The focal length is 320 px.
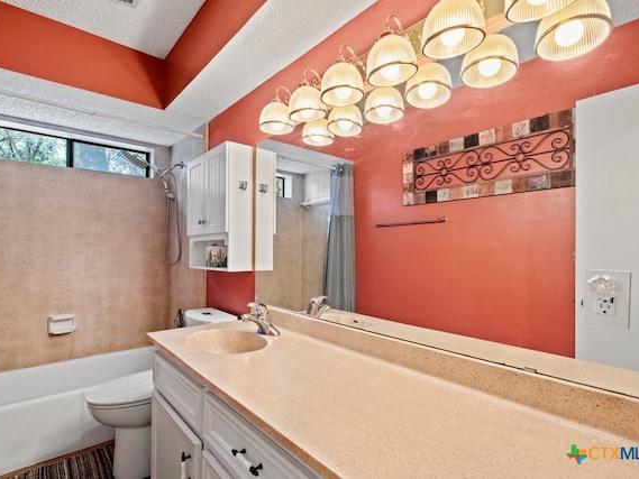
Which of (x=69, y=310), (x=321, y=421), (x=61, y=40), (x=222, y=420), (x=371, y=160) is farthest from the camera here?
(x=69, y=310)

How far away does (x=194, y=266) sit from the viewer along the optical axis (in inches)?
98.1

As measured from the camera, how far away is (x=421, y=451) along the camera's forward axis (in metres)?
0.67

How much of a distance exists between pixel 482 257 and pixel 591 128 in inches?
16.6

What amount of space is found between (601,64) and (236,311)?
2173mm

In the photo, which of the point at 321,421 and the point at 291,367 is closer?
the point at 321,421

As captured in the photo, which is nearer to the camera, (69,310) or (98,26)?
(98,26)

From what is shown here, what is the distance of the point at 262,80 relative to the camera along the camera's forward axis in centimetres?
205

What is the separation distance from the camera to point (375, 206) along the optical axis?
1340 millimetres

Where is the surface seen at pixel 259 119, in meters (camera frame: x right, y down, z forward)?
(-0.35, -0.71, 1.91)

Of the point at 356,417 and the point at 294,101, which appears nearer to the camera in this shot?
the point at 356,417

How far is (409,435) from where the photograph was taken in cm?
73

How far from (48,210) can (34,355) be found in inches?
45.2

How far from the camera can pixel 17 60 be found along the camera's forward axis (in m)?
1.82

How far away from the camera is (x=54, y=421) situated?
2.10 metres

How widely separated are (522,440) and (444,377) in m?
0.34

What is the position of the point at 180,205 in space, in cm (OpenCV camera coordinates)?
(-132, -32, 303)

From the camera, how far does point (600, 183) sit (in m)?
0.82

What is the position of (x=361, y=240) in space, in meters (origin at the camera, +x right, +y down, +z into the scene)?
(0.18, 0.00, 1.40)

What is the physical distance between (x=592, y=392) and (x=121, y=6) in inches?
105

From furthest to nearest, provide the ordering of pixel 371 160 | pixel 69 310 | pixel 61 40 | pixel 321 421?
1. pixel 69 310
2. pixel 61 40
3. pixel 371 160
4. pixel 321 421

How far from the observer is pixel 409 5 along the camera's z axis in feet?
4.32

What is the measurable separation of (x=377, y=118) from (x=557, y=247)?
0.83 m
